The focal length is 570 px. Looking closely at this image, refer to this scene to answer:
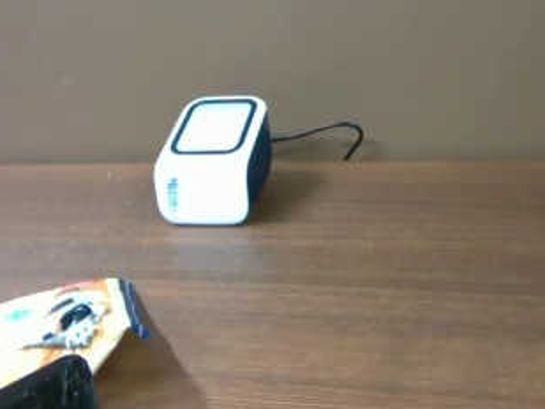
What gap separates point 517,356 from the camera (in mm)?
337

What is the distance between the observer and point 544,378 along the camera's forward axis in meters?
0.320

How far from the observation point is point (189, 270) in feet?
1.589

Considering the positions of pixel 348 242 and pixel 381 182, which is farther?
pixel 381 182

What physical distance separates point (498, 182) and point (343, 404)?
0.306 meters

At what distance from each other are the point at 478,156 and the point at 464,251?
0.193 m

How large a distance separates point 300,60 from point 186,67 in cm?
13.2

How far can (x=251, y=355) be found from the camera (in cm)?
38.4

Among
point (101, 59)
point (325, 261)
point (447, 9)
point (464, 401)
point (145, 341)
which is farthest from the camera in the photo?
point (101, 59)

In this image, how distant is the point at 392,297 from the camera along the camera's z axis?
0.411 metres

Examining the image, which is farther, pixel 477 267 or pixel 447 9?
pixel 447 9

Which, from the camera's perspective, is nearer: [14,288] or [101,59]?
[14,288]

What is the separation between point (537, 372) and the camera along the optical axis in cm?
32.3

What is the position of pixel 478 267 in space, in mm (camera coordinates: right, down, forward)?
(158, 48, 423)

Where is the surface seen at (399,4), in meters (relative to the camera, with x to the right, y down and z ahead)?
(0.127, -0.201, 0.552)

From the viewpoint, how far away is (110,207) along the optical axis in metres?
0.614

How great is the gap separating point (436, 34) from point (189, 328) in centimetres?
36.6

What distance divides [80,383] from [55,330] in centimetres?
30.3

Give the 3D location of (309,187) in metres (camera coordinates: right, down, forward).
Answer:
(0.040, -0.018, 0.588)

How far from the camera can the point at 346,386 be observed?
13.51 inches

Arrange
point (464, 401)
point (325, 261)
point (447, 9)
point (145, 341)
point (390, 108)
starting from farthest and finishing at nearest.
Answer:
point (390, 108)
point (447, 9)
point (325, 261)
point (145, 341)
point (464, 401)

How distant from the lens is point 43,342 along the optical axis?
37.3cm

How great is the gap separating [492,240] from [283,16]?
1.041 feet
